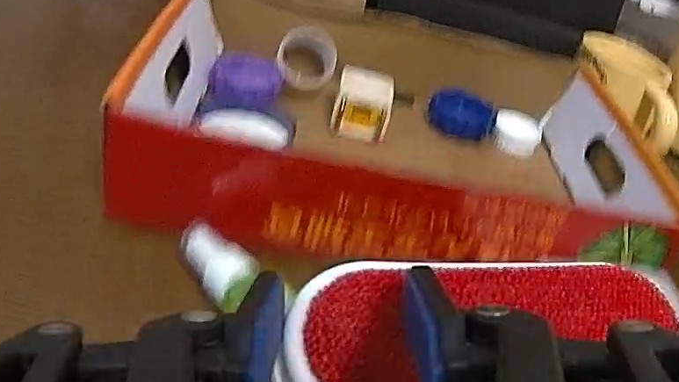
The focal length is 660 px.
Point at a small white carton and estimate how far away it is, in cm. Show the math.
Position in the image: (363, 107)
Opposite edges: (355, 140), (371, 70)
Apparent size = sqrt((371 - 355)**2 + (140 - 70)**2) = 72 px
True size ~ 5.6 cm
Depth = focal length * true size / apparent size = 660 * 5.6 / 72 = 51.3 cm
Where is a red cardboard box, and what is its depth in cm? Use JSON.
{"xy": [396, 216], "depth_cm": 32.9}
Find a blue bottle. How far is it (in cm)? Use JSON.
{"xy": [462, 112], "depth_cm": 51.9}
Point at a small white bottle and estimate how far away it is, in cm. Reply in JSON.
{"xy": [220, 264], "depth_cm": 29.5}
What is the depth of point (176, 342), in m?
0.094
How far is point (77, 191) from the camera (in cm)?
35.0
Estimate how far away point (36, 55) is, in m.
0.469
